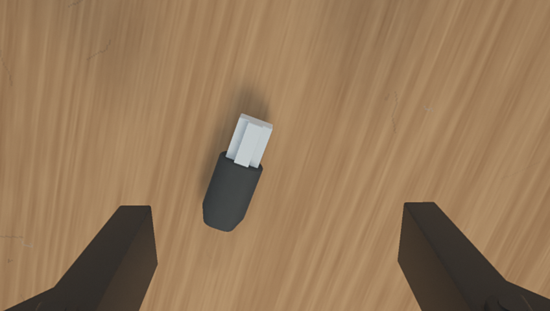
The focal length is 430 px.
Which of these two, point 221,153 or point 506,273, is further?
point 506,273

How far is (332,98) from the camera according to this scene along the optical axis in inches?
5.92

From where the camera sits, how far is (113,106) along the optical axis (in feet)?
0.50

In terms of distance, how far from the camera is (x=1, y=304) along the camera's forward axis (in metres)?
0.18

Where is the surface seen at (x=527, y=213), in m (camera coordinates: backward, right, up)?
(-0.163, 0.095, -0.022)

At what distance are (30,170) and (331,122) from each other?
0.11 m

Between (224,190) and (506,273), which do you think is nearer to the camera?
(224,190)

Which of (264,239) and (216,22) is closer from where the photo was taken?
(216,22)

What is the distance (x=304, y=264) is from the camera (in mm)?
171

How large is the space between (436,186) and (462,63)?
45 mm

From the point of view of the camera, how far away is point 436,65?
0.480 feet

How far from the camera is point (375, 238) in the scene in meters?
0.17

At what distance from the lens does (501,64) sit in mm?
146

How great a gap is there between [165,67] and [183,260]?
76 mm

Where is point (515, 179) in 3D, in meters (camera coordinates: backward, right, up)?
(-0.159, 0.088, -0.009)

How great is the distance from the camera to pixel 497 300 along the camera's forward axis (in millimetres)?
75

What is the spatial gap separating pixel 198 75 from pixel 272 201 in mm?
53
